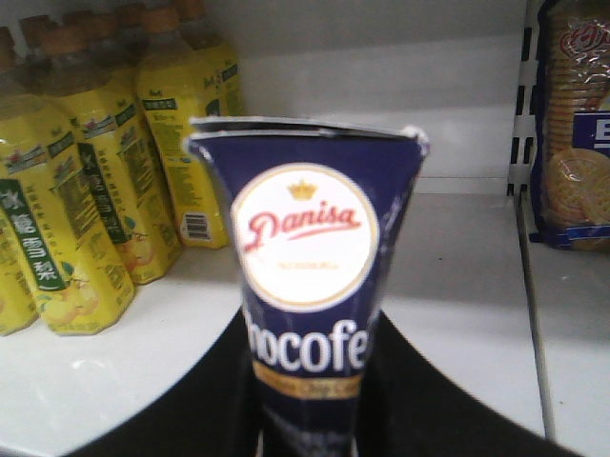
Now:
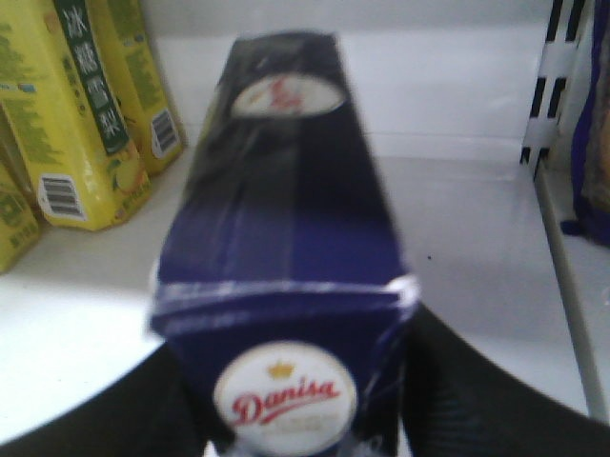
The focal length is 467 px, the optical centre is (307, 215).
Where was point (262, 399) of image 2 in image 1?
moved
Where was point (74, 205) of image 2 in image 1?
[205, 232]
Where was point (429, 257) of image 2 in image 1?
[440, 258]
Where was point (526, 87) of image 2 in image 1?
[505, 143]
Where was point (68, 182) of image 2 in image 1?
[203, 217]
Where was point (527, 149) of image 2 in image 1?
[511, 185]
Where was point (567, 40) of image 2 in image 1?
[530, 114]
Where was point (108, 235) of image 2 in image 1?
[225, 251]
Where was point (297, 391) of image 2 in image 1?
moved
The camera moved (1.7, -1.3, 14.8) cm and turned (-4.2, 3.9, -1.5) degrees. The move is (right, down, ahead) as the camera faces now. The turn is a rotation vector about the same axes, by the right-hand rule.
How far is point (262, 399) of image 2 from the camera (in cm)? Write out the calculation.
In image 1: it moved, so can't triangulate
Depth ≈ 7.9 cm
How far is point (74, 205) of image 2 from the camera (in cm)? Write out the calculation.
In image 1: (205, 232)
Lens distortion: small
Without the rotation = (205, 232) rotated by (4.2, -3.9, 1.5) degrees = (171, 195)
Shift in x = 171 - 74 = 97 px
Pixels from centre = 171 - 307 = -136 px
Depth = (focal length * move right - pixels from centre * move ahead) / shift = (467 * 1.7 - (-136) * 14.8) / 97 = (793.9 - (-2012.8)) / 97 = 2806.7 / 97 = 28.9 cm
